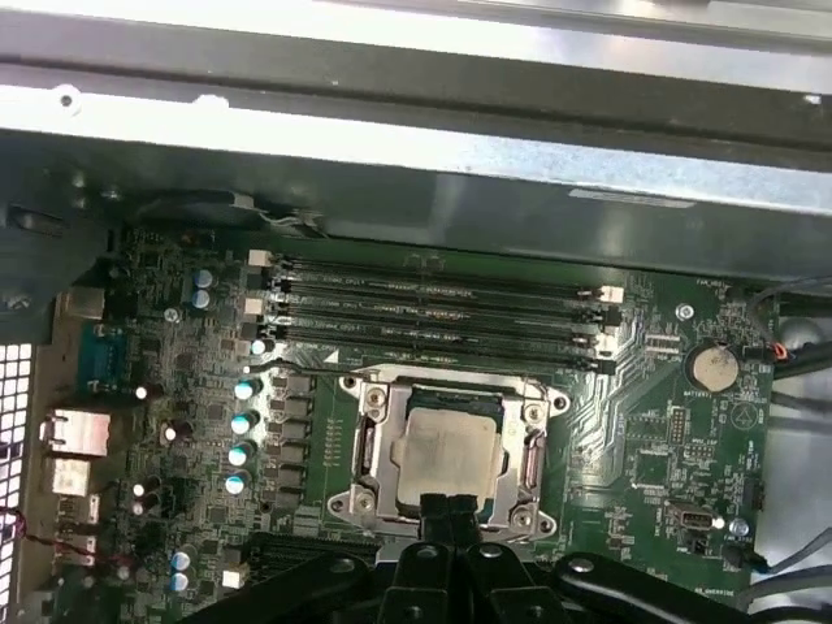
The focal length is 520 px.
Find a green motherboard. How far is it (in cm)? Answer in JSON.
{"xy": [642, 462], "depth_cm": 23.1}
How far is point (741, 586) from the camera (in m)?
0.232
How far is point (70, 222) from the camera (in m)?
0.165
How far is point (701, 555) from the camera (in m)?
0.231
